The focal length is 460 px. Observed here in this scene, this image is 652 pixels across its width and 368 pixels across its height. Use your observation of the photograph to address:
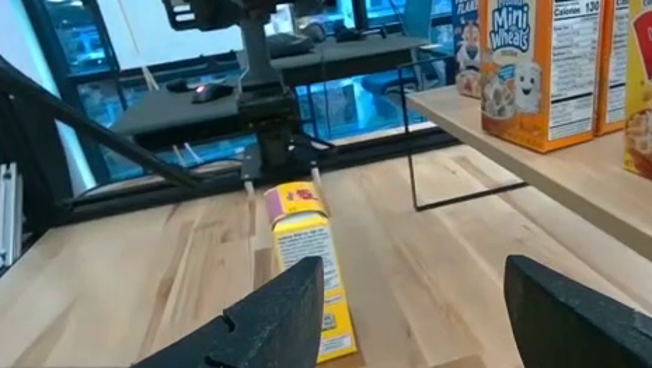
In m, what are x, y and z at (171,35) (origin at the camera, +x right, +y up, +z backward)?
(-1.014, 0.983, -3.178)

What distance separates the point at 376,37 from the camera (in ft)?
4.454

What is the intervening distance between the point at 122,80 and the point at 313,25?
239.6 centimetres

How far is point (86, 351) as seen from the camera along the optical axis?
0.429m

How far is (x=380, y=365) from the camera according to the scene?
1.109ft

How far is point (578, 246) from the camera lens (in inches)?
16.95

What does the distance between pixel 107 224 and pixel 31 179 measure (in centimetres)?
12.6

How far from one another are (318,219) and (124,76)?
3511 millimetres

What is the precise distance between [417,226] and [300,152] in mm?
313

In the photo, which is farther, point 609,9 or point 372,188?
point 372,188

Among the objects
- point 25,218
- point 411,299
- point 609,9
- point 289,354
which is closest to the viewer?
point 289,354

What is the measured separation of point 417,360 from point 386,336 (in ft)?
0.125

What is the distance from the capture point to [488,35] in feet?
1.002

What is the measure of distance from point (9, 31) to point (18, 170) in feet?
10.770

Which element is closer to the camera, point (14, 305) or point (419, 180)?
point (14, 305)

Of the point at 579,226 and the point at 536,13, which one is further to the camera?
the point at 579,226

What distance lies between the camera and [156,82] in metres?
3.313

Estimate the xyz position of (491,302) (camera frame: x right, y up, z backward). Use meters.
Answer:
(0.144, -0.103, -0.378)

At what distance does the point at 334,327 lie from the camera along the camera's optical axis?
341mm

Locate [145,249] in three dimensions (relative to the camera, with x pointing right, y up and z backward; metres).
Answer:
(-0.230, -0.085, -0.610)

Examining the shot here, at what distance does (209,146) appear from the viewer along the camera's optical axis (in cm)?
112.1

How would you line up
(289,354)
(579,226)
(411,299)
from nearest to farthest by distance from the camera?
(289,354) < (411,299) < (579,226)

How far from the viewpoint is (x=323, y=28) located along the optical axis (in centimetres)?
150.4
